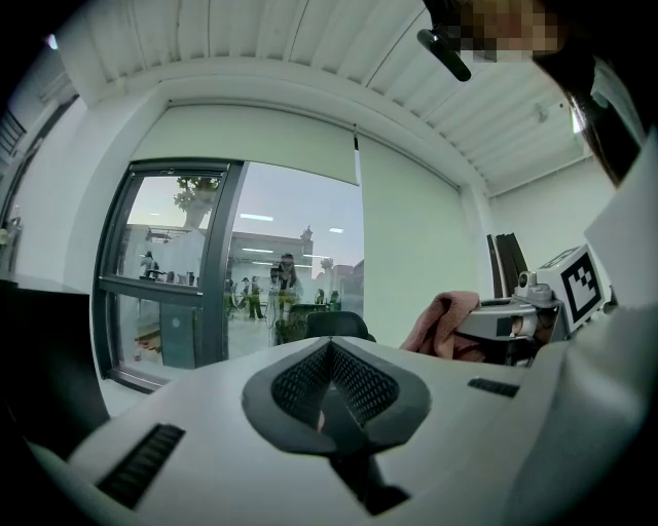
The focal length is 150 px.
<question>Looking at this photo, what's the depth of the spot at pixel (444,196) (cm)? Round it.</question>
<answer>155 cm.</answer>
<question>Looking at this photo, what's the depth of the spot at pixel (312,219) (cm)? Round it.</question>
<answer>98 cm.</answer>
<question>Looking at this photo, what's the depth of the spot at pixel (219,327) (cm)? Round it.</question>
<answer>70 cm.</answer>
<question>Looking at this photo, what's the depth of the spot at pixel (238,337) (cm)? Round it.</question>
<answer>77 cm.</answer>
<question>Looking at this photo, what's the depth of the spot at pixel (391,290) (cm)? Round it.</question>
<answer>102 cm.</answer>
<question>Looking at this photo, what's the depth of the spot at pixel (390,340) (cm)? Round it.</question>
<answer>95 cm.</answer>
